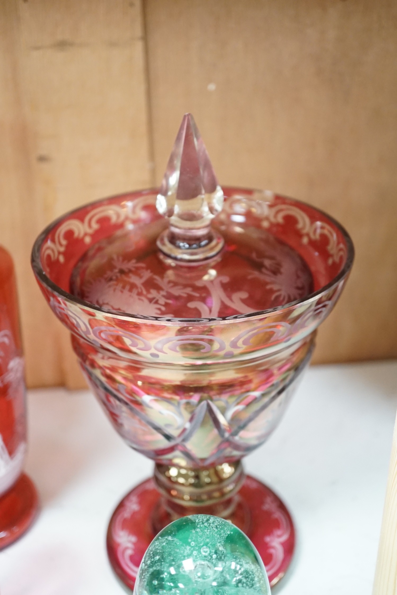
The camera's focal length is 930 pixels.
How far away does the domed glass lid at 191,253 sit from the point where this was shot? Tell me briefly.
Answer: Around 47.9 centimeters.
What's the camera's distance to the knopped glass stem at 200,494? Tell me briefly.
Answer: Close to 52.4 centimeters.
What's the camera's distance to the point at 74,442? Tell me briefly.
Answer: The depth is 63.9 centimeters.
checking depth order, the clear glass spike finial at 190,198 or the circular red glass foot at 142,533 nearer the camera? Tell me briefly.
Answer: The clear glass spike finial is nearer.
